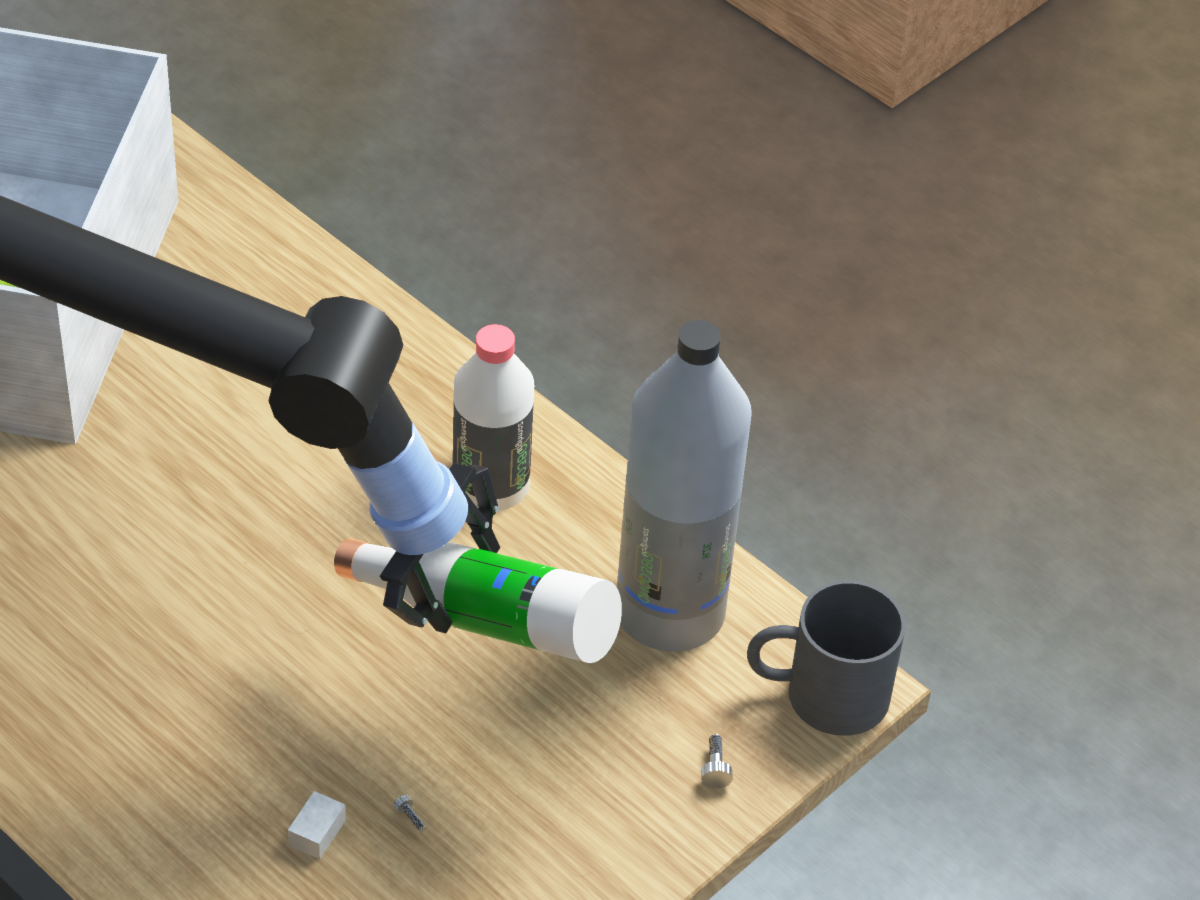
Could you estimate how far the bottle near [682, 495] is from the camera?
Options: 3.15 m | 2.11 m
2.11 m
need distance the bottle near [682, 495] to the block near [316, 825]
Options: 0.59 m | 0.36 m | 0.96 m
0.36 m
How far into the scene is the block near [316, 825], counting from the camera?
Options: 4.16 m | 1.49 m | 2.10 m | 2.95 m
2.10 m
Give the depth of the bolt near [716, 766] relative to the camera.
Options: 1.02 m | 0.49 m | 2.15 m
2.15 m
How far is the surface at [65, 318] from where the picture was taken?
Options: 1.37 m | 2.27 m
2.27 m
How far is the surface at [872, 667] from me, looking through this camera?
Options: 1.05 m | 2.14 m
2.14 m
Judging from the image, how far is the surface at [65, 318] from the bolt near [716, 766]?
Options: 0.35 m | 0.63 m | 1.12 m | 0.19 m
0.63 m
